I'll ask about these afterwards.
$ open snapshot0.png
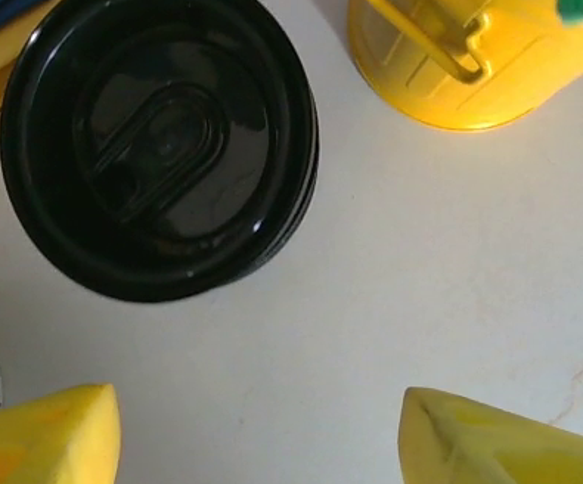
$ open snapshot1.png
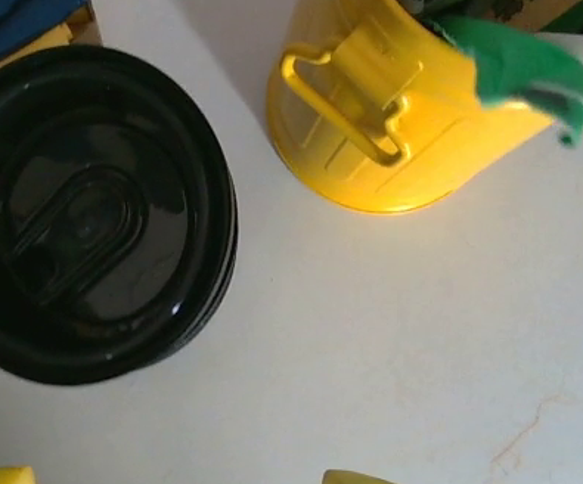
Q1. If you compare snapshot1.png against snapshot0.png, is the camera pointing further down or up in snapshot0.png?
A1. down

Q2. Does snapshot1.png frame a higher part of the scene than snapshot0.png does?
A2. yes

